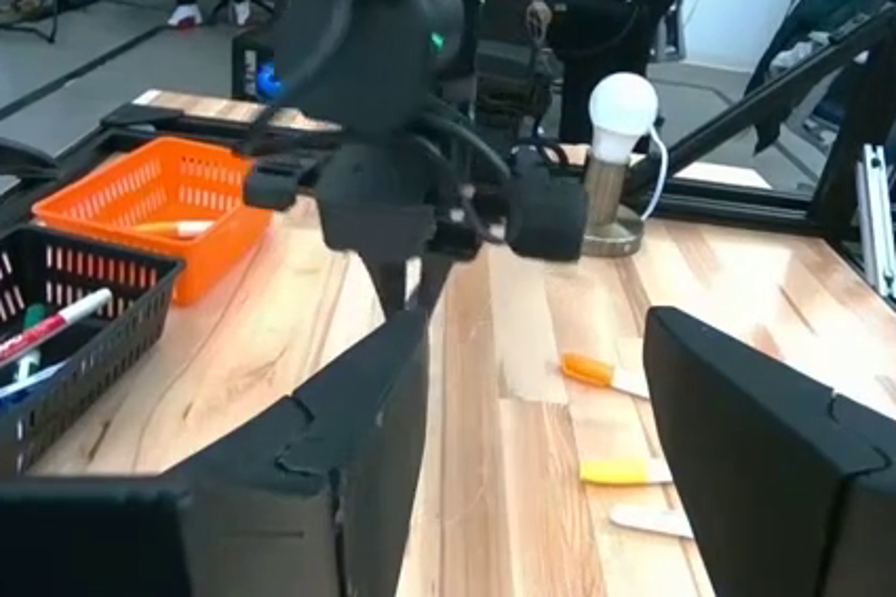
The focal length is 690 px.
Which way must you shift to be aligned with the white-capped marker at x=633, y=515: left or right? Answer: The answer is right.
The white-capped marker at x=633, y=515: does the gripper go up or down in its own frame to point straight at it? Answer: Move the gripper down.
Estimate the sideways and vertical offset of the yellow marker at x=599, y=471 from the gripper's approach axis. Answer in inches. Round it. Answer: Go 2 in to the right and 8 in down.
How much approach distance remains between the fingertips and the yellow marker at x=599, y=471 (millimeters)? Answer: Something like 208 mm.
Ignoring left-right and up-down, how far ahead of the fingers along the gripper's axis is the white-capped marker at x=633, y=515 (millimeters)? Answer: Roughly 183 mm ahead of the tips.
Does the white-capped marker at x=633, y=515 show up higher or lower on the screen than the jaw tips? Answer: The white-capped marker at x=633, y=515 is lower in the 2D image.
